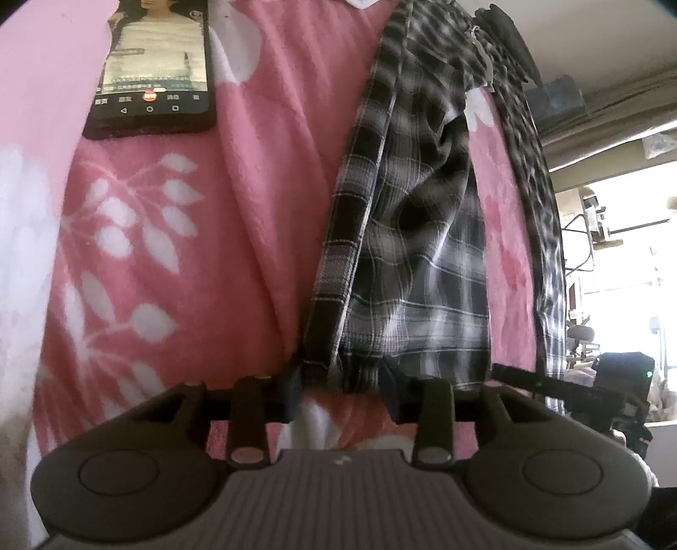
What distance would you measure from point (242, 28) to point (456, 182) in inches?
7.75

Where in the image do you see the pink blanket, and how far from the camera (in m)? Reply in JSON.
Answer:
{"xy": [178, 236], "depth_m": 0.116}

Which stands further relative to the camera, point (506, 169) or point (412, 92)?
point (506, 169)

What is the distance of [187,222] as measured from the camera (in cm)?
11.9

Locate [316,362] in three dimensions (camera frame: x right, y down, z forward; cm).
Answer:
(-1.1, 3.3, 13.4)

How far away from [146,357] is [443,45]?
485 millimetres

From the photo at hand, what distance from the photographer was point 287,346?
140 mm

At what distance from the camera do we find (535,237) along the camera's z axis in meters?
0.43

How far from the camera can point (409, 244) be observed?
0.19 meters

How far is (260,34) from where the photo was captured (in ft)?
0.49

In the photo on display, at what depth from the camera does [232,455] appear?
61 millimetres

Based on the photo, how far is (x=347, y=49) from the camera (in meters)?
0.20

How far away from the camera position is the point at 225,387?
0.405ft

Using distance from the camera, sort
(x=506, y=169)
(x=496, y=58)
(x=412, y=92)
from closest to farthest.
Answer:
(x=412, y=92), (x=506, y=169), (x=496, y=58)

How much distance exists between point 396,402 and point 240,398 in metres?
0.05

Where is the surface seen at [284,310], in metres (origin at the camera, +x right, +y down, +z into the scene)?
(-0.025, 0.011, 0.141)

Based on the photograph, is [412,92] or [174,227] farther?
[412,92]

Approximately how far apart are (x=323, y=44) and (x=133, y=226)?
7.53 inches

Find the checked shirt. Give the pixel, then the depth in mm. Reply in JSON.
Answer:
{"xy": [407, 236], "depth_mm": 189}
